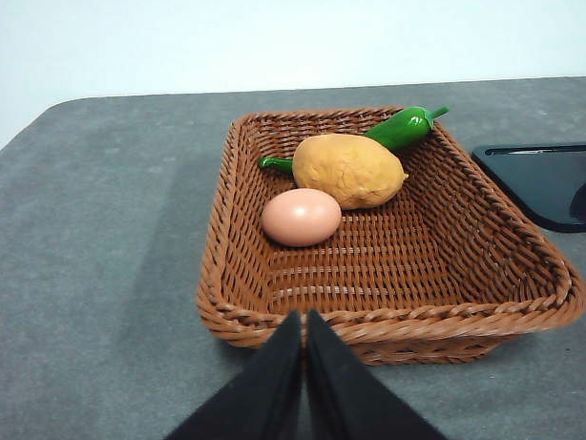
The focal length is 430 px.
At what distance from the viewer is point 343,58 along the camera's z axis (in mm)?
704

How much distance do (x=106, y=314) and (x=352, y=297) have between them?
0.539 ft

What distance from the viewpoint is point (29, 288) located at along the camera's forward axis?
0.317 meters

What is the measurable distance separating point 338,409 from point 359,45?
0.704 metres

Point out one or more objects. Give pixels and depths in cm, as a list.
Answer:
- glossy green pepper (401, 129): 39.0 cm
- smooth pale egg (302, 217): 31.2 cm
- lumpy orange-tan fruit (348, 168): 33.8 cm

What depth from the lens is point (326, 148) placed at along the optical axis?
34.9cm

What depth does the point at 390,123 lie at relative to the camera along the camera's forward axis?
0.396m

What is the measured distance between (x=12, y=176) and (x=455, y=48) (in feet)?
2.173

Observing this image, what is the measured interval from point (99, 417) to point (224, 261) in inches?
4.03

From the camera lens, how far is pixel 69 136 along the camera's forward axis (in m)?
0.561

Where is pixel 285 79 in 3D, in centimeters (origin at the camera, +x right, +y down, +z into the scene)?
(-1.2, -23.0, 71.2)

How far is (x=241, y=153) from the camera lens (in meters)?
0.375

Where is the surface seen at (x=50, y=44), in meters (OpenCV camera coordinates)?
(-0.352, -0.255, 0.640)

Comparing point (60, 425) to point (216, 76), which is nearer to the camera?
point (60, 425)

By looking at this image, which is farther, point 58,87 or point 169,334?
point 58,87

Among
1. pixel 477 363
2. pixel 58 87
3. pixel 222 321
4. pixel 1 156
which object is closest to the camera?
pixel 222 321

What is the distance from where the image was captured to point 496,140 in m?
0.529

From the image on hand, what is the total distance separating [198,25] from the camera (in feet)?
2.145
